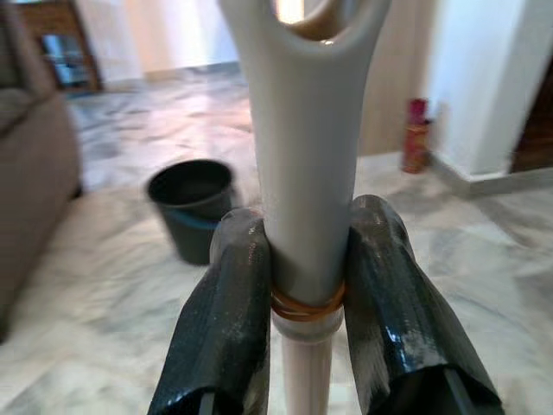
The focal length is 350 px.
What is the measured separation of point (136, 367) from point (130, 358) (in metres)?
0.037

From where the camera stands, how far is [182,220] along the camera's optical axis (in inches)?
40.56

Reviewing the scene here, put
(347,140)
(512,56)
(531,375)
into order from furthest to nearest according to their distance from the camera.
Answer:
(512,56) > (531,375) > (347,140)

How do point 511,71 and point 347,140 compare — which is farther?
point 511,71

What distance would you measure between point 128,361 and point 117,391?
0.246ft

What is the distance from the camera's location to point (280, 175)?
0.226ft

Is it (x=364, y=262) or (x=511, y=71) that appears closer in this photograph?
(x=364, y=262)

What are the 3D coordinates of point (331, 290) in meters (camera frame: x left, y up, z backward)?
(-0.013, -0.021, -0.087)

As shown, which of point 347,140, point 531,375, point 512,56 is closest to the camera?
point 347,140

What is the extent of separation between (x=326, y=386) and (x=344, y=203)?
86 mm

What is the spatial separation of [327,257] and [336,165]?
0.023 meters

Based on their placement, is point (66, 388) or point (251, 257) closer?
point (251, 257)

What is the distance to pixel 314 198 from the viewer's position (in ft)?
0.234

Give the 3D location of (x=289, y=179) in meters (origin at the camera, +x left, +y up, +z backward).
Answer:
(-0.002, 0.005, -0.069)

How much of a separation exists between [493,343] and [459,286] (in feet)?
0.573

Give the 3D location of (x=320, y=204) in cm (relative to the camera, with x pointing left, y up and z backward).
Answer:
(-0.8, 0.0, -7.2)

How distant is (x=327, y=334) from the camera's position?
10.1 cm

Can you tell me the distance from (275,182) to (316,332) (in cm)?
4.9

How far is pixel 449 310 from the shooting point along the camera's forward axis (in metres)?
0.075

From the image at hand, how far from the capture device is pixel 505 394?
0.842 meters

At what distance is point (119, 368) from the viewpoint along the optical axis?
934 mm

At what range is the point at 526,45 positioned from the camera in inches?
40.71

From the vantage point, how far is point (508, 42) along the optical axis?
105.8 cm
